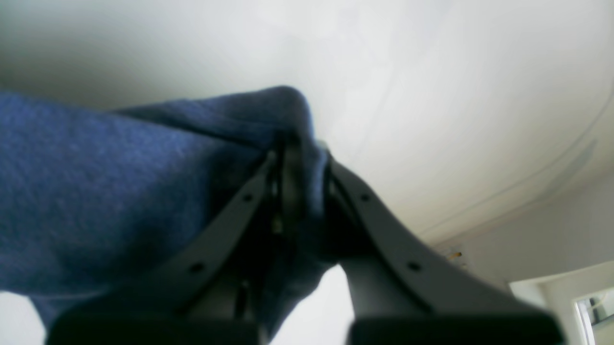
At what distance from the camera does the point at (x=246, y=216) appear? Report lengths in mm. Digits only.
74
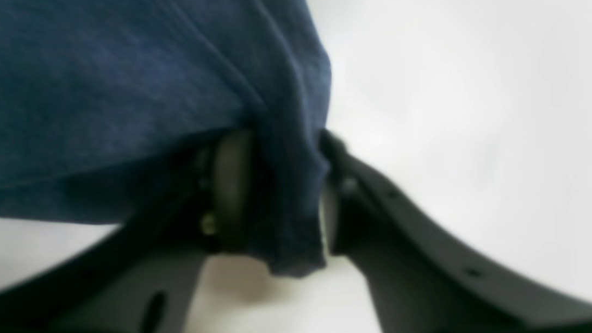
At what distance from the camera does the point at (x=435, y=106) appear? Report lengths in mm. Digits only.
152
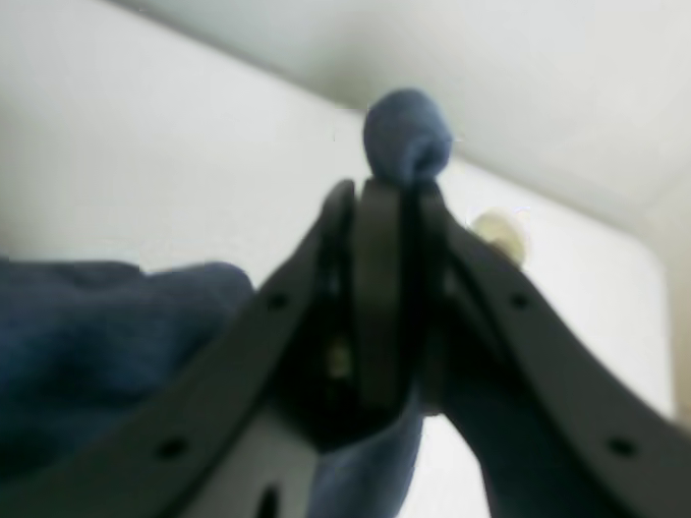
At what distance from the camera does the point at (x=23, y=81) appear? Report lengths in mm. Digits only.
427
